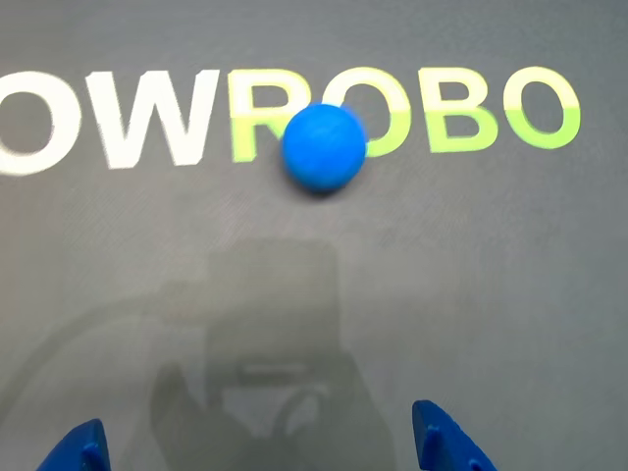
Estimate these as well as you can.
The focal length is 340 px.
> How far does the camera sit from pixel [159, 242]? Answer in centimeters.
13.8
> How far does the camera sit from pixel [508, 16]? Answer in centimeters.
18.2
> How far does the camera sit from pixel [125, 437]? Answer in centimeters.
12.3
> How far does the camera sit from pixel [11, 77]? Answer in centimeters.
14.2
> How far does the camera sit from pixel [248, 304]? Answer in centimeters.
13.8
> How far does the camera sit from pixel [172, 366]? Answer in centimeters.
13.0
